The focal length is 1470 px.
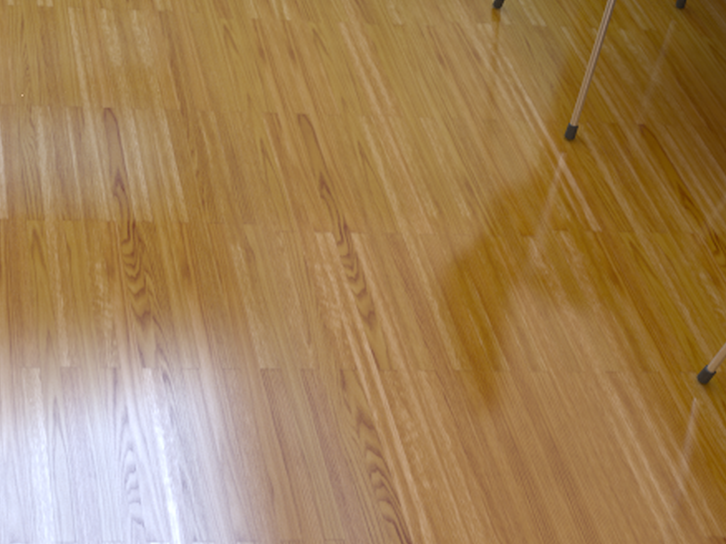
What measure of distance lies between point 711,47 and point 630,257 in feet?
2.24

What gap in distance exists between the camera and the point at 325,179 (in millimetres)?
2259

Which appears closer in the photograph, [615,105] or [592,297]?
[592,297]

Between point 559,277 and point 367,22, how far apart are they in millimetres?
712

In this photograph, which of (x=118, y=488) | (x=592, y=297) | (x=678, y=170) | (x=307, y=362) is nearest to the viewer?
(x=118, y=488)

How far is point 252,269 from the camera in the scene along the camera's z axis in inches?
81.6

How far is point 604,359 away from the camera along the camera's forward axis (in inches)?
80.2

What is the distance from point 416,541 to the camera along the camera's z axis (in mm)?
1739

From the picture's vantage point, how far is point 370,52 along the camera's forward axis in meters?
2.56

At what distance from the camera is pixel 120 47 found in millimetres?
2461

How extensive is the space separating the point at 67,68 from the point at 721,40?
120 cm

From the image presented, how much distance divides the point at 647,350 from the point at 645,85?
0.70m

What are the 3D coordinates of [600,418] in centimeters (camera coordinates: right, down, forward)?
(31, 19, 195)

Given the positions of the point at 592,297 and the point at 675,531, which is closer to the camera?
the point at 675,531

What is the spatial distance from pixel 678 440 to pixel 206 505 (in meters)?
0.63

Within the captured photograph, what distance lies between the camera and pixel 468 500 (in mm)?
1802

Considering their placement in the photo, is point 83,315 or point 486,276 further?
point 486,276

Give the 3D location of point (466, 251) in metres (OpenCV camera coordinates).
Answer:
(0.15, -0.03, 2.18)

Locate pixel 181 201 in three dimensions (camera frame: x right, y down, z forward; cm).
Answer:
(-27, -10, 217)

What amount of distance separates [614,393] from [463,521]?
0.33 metres

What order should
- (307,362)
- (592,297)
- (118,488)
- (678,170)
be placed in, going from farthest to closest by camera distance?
1. (678,170)
2. (592,297)
3. (307,362)
4. (118,488)

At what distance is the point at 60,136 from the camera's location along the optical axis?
225cm

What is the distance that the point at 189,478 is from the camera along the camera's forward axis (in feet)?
5.77
